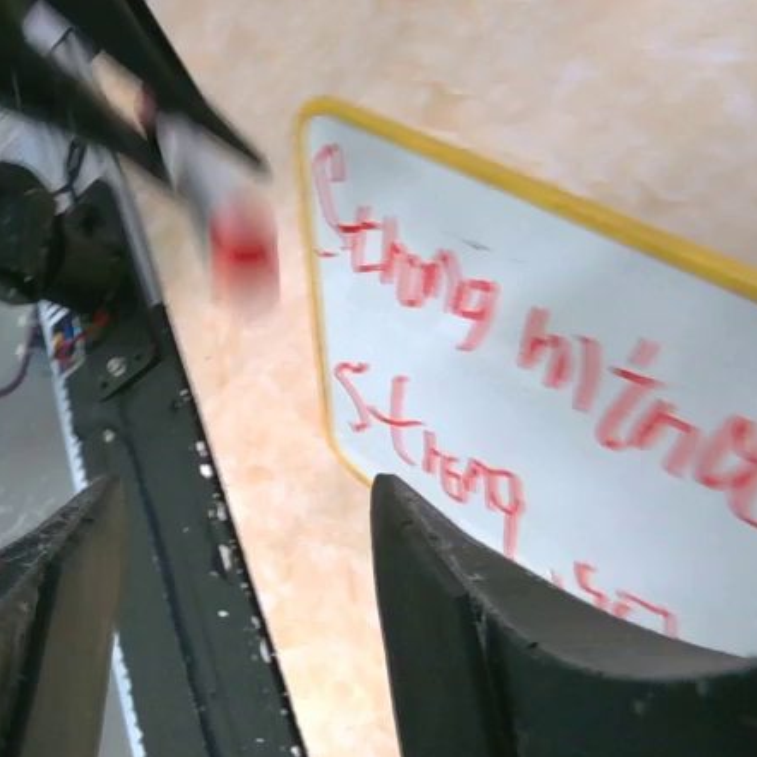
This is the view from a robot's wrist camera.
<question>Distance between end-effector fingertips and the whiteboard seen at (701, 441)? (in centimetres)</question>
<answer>13.8 cm.</answer>
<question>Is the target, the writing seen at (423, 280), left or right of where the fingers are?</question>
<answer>Right.</answer>
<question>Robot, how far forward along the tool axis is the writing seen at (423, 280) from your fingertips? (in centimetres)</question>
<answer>12.7 cm.</answer>
